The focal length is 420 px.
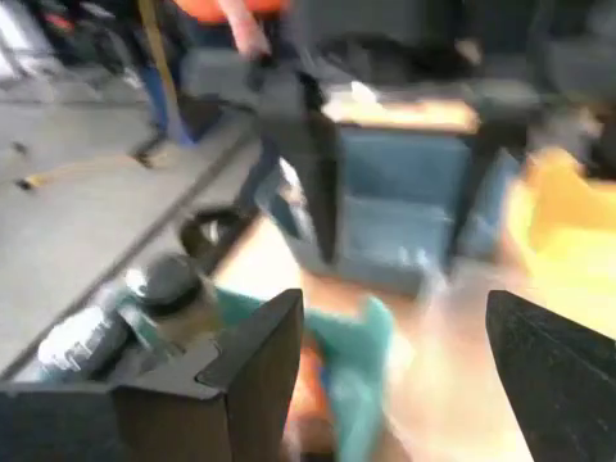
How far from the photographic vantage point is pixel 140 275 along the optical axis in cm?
28.4

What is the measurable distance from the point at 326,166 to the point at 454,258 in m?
0.073

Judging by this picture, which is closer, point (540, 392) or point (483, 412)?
point (540, 392)

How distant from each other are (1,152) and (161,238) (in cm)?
198.4

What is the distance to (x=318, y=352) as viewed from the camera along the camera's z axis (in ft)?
1.041

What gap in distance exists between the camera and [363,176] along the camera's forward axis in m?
0.452

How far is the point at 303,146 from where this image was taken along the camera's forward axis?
0.613 feet

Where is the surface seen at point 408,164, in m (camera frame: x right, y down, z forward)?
(0.103, -0.068, 0.418)

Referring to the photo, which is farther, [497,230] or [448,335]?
[448,335]

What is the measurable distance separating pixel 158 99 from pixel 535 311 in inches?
110.23

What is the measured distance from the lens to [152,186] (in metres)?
2.370

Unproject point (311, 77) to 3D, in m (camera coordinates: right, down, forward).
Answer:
(0.002, -0.068, 0.184)

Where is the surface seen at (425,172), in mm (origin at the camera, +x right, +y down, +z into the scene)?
(119, -59, 414)

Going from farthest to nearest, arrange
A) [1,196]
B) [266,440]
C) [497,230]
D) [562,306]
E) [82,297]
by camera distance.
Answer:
[1,196], [82,297], [497,230], [562,306], [266,440]

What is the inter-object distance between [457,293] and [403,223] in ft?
0.481

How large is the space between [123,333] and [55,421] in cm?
22.9

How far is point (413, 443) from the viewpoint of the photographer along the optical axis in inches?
10.40

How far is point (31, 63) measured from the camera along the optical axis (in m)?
4.183

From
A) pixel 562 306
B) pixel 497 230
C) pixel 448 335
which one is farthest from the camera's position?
pixel 448 335

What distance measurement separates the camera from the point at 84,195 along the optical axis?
2.439 metres

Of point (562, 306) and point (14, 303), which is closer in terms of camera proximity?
point (562, 306)

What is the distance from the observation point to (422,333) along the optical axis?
324mm

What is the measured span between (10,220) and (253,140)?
138.3cm
